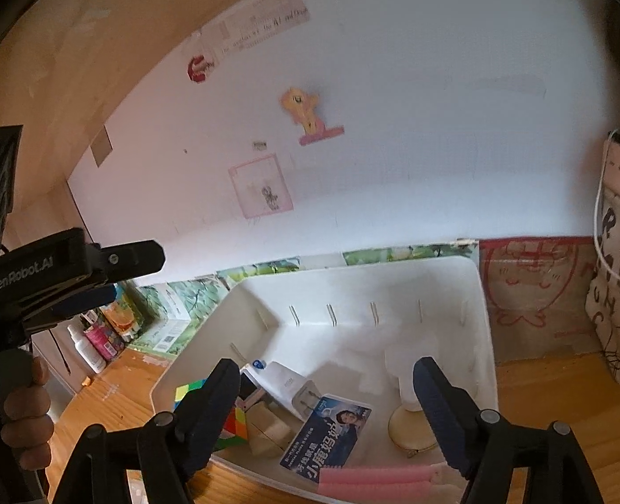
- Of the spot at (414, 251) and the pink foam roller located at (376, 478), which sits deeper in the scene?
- The spot at (414, 251)
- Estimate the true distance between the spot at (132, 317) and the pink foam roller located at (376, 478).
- 0.63 m
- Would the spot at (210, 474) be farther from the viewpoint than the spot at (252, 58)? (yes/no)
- No
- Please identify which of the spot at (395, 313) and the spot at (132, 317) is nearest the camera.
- The spot at (395, 313)
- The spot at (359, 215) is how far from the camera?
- 0.30 m
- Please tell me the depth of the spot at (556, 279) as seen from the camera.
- 0.23 m
